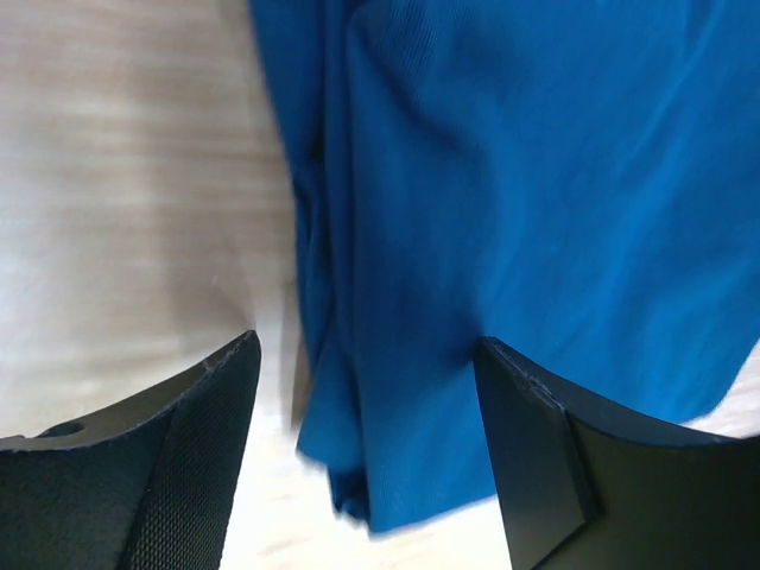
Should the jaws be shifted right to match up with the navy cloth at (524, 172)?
yes

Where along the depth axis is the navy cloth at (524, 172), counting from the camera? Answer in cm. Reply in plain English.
Close to 14.0 centimetres.

